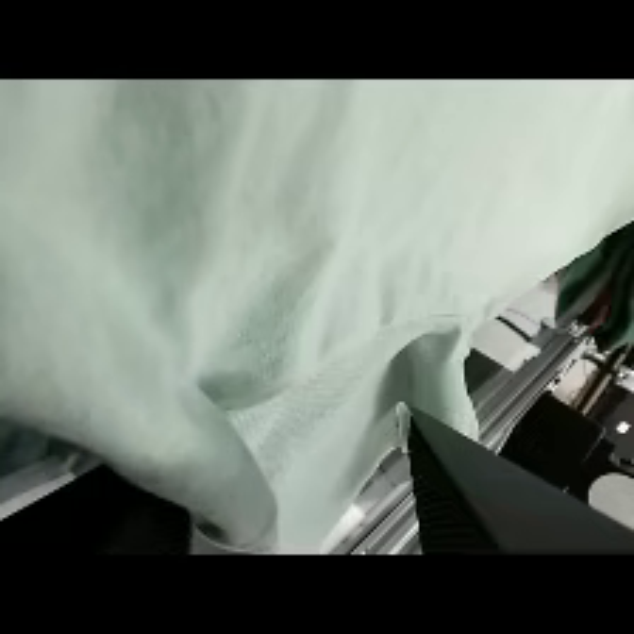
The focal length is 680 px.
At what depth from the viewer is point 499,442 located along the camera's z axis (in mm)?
612

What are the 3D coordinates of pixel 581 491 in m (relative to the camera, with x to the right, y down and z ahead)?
(0.276, 0.158, 0.656)

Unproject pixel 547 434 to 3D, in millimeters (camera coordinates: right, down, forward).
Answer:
(249, 106, 673)

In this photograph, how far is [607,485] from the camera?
25.59 inches

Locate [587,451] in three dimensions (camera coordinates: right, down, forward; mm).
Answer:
(281, 119, 656)

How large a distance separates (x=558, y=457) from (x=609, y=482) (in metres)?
0.050

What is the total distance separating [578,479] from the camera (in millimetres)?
659

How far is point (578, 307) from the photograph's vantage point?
649mm

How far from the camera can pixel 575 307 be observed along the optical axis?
2.099 ft

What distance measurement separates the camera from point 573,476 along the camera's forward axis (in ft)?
2.170

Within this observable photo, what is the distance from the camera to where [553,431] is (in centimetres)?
67.1

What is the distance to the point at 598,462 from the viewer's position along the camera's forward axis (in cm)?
65.4

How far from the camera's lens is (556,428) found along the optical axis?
671 mm
